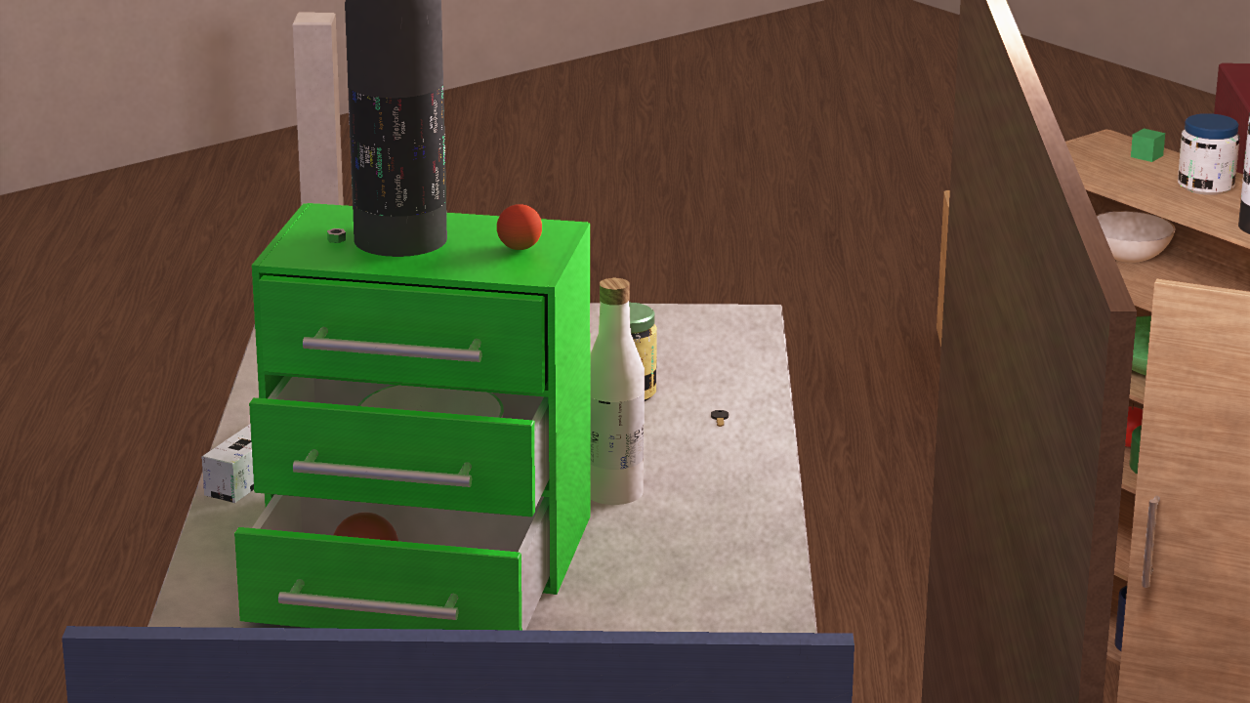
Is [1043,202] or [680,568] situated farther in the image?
[680,568]

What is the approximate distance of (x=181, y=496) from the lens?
4493 mm

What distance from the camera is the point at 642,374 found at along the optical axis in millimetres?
2693

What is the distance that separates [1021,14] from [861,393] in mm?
2331

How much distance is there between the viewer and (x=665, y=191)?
5854mm

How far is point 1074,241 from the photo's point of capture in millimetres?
2232

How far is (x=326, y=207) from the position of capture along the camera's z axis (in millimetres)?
2617

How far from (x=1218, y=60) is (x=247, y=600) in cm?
445.6

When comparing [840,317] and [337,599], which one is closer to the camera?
[337,599]

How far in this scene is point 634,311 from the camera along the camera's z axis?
2936 millimetres

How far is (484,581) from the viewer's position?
2425 mm

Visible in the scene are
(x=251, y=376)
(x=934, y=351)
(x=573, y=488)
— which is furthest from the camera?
(x=934, y=351)

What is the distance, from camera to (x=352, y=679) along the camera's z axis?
7.196 ft

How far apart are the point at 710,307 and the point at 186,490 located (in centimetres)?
157.7

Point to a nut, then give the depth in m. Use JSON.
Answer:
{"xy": [336, 235], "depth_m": 2.526}

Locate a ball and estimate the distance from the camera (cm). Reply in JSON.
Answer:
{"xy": [519, 227], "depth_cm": 248.8}

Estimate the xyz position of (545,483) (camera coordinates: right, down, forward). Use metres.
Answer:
(-0.075, 0.124, 2.520)

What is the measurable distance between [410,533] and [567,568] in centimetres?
15.8

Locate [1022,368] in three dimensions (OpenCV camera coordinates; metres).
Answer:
(0.376, 0.016, 2.536)
